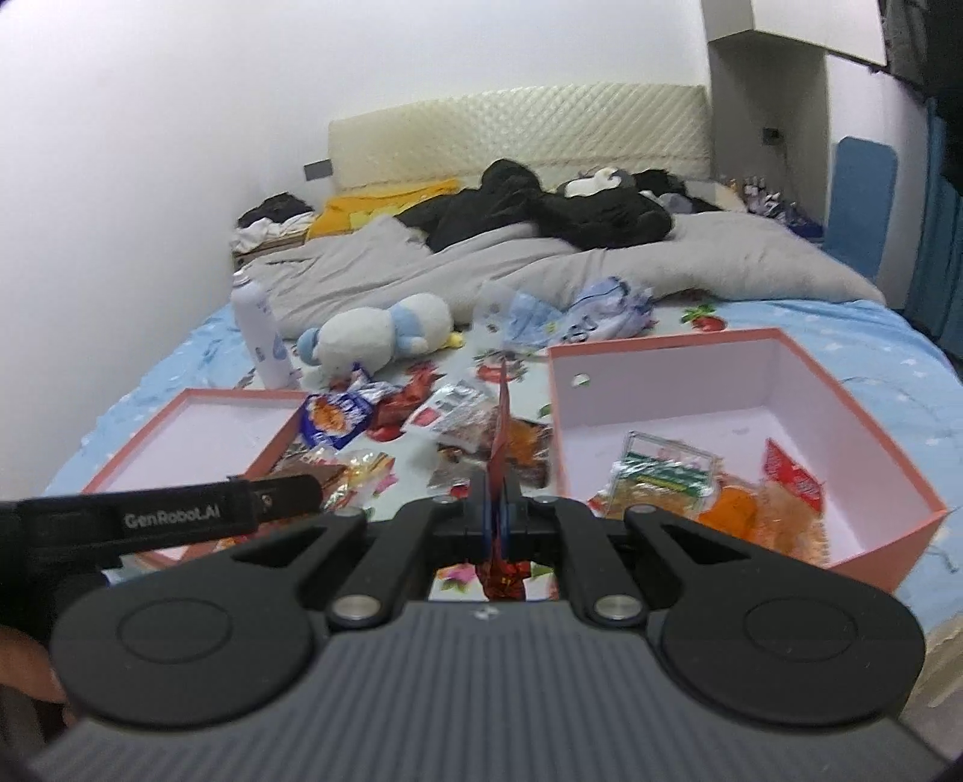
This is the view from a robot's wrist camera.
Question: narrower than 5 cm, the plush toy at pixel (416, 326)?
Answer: No

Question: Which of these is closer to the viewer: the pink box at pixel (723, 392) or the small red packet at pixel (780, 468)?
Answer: The small red packet

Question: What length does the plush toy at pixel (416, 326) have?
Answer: About 26.4 cm

